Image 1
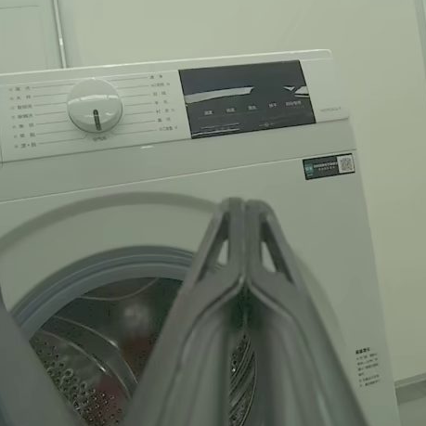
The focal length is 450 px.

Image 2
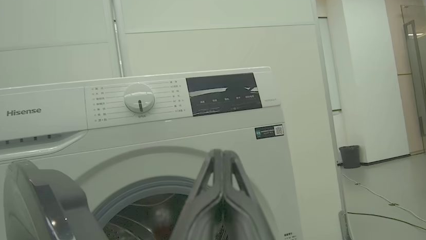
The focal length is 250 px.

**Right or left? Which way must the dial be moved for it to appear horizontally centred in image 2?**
Right.

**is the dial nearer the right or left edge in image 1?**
Left.

